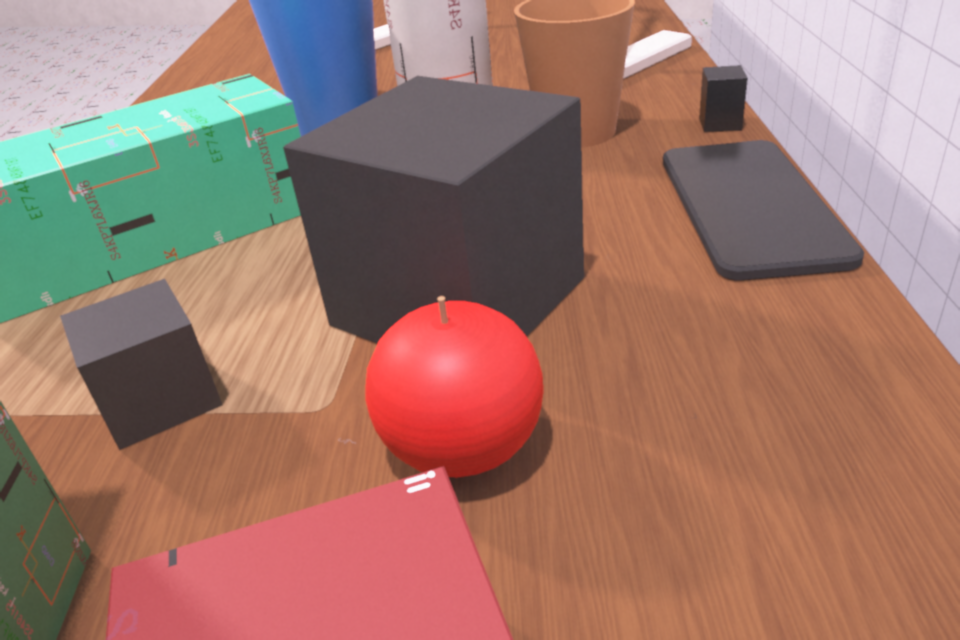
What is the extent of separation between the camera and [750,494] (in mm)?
278

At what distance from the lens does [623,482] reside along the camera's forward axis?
288mm

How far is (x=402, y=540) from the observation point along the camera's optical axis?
19.8 centimetres

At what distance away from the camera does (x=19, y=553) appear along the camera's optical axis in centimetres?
24.2

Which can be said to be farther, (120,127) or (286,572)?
(120,127)

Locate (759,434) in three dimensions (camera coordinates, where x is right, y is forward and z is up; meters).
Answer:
(0.108, 0.301, -0.044)

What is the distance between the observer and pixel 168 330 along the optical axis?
317mm

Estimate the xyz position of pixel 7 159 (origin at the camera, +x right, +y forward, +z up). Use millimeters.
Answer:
(-255, 419, 87)

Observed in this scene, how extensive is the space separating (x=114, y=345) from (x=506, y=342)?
16.1 centimetres

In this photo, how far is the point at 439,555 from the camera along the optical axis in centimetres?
19.3

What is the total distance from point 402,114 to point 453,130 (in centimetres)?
3.4

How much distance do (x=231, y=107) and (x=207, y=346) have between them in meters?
0.154

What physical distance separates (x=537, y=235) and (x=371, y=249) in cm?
7.4

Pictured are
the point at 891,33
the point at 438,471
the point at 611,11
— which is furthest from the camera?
the point at 891,33

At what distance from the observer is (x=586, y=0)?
1.764 ft

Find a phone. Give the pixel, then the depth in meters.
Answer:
(758, 212), 0.424 meters

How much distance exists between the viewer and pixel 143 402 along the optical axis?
325 millimetres

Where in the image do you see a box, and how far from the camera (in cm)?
(443,203), 29.5 cm

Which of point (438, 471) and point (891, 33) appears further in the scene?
point (891, 33)
